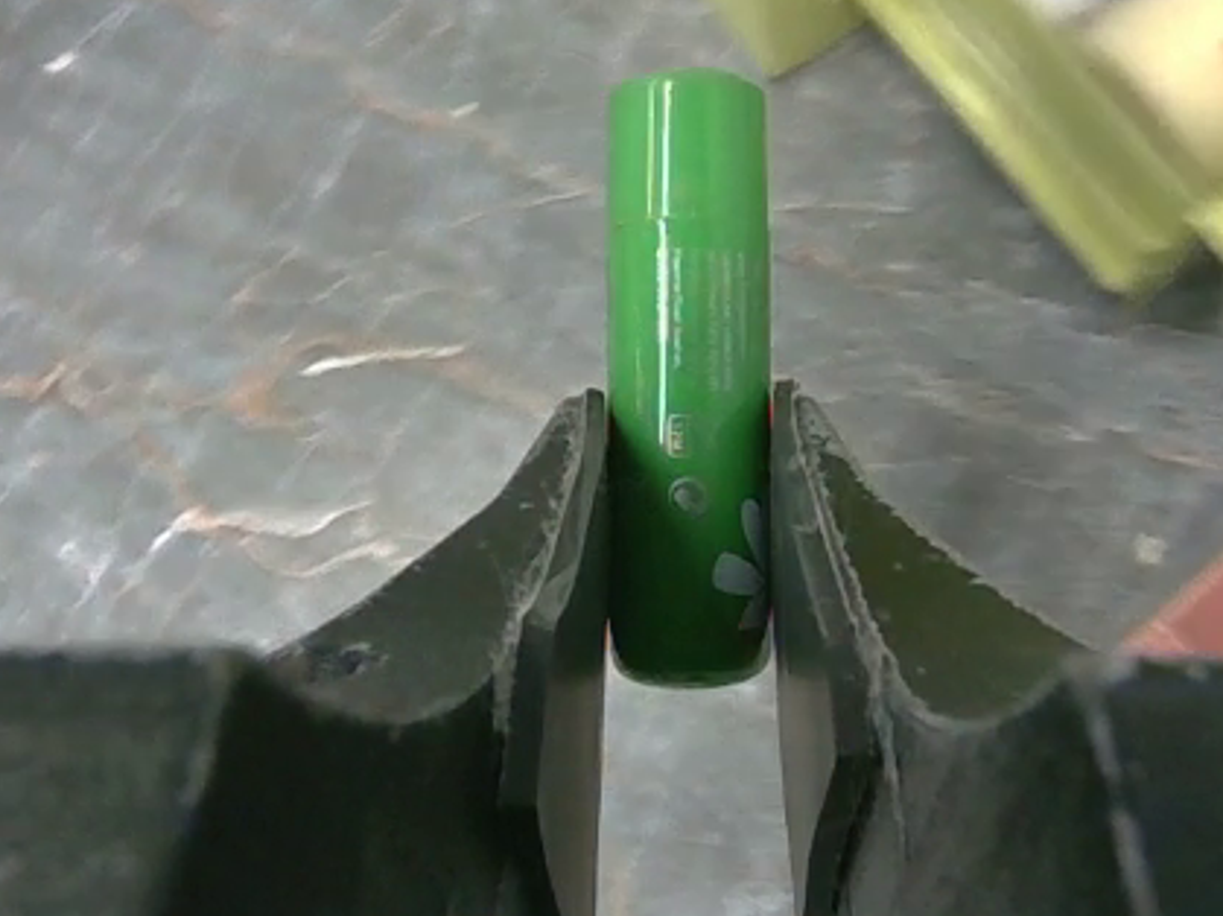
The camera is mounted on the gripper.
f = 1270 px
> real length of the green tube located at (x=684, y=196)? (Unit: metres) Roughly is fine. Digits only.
0.07
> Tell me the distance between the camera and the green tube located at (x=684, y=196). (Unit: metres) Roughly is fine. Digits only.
0.14
